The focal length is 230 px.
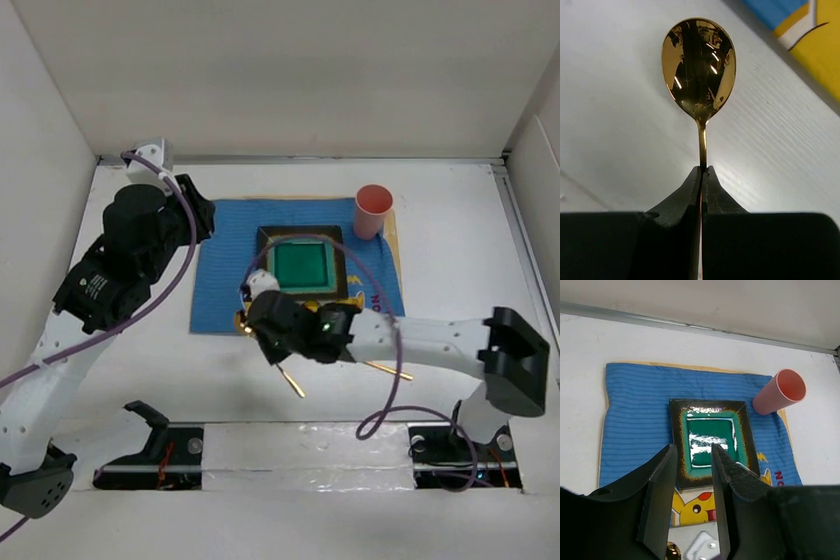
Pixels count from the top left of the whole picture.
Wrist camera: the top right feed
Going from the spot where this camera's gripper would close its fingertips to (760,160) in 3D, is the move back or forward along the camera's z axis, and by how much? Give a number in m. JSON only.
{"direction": "forward", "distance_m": 0.032}

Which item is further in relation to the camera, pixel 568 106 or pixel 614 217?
pixel 568 106

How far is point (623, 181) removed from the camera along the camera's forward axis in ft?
0.662

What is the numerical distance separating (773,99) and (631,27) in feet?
0.371

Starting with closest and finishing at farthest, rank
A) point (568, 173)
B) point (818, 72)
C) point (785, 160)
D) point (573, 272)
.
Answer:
point (573, 272), point (818, 72), point (785, 160), point (568, 173)

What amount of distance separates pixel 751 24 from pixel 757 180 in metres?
0.116

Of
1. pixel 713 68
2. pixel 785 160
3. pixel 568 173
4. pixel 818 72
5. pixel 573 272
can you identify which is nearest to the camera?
pixel 573 272

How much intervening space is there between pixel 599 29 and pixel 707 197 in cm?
14.7

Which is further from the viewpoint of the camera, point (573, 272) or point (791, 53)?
point (791, 53)

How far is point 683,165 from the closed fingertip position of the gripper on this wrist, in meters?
0.045

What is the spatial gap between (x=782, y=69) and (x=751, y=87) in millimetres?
25

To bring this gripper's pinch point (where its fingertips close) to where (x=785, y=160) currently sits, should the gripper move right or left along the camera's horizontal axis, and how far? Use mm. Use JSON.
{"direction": "right", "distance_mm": 65}

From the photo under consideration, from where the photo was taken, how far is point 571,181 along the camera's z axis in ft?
0.680

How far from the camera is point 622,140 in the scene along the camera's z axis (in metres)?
0.191

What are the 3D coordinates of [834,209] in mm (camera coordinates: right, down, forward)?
(113, 58, 186)

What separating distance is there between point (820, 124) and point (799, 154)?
0.089ft

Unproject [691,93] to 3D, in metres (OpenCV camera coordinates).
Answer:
(-0.004, -0.025, 0.125)

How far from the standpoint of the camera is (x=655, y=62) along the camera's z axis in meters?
0.169

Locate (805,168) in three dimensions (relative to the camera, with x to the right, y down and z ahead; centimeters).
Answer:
(8.4, 2.3, 17.9)

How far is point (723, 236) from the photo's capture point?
0.102 feet

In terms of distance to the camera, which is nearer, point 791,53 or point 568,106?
point 791,53

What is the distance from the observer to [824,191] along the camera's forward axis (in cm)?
18.2

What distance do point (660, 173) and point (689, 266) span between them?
0.134 metres

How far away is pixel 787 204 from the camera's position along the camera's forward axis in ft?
0.621

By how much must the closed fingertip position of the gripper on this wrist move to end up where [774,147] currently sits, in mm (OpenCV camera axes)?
(55, -15, 28)

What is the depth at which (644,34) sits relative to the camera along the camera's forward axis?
16.5cm

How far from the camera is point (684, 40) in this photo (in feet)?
0.388
